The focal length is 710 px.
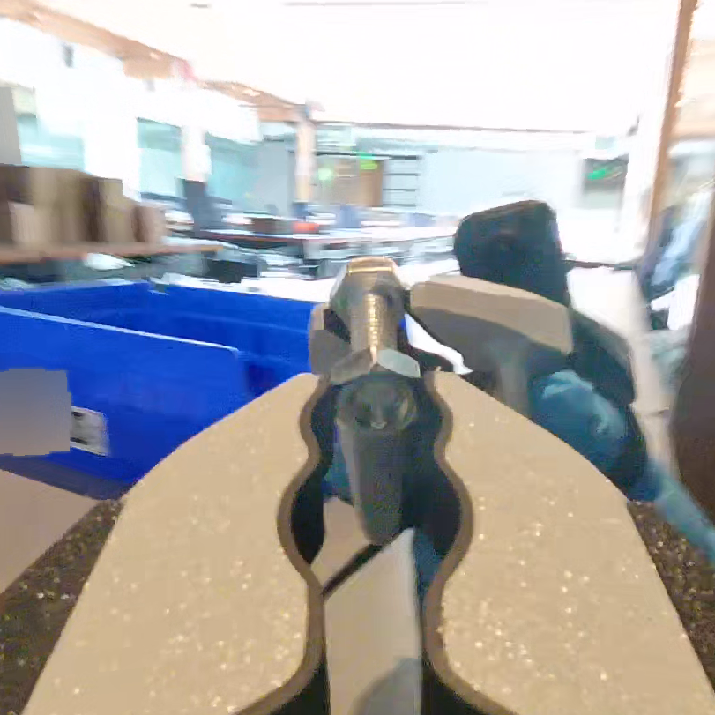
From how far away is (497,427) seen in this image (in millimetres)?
107

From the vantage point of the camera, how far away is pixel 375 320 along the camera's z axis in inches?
5.89

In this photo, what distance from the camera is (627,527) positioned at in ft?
0.28

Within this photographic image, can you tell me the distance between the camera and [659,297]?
12.928 ft

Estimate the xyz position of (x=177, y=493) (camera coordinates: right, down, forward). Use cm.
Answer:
(-2.4, 1.9, 9.5)

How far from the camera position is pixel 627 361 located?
0.704ft

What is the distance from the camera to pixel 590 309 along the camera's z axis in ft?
5.81

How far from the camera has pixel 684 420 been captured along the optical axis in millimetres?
1739

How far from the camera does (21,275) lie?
8.475 ft

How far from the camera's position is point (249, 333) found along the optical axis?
62.8cm
